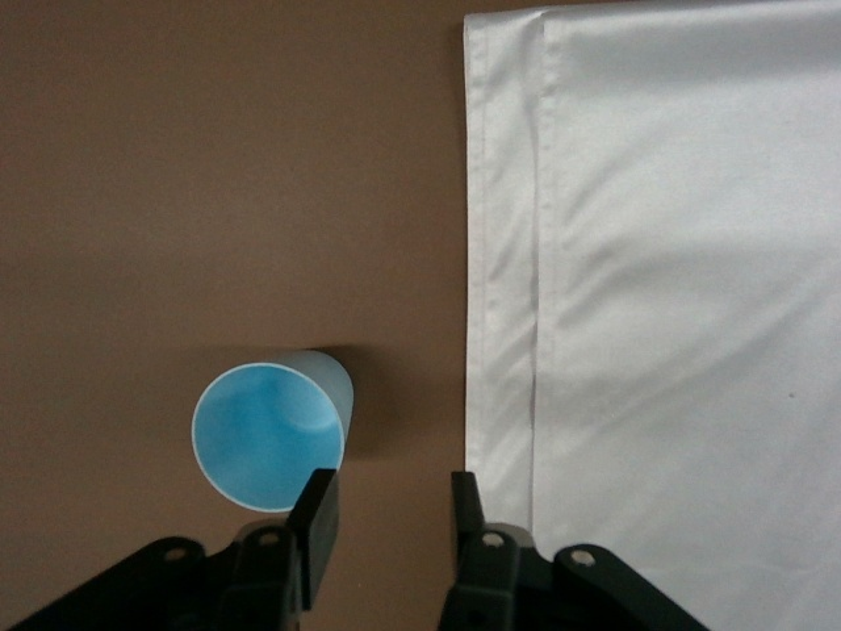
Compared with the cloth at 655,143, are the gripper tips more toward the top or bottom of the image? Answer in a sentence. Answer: The gripper tips are nearer the bottom of the image than the cloth at 655,143.
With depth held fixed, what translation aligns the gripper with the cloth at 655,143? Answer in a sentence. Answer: The end effector points straight at the cloth at 655,143 after shifting 14.5 cm to the right and 15.4 cm up.
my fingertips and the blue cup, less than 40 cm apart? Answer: yep
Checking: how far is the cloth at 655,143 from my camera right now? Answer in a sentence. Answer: The cloth at 655,143 appears at a camera distance of 29.7 cm.
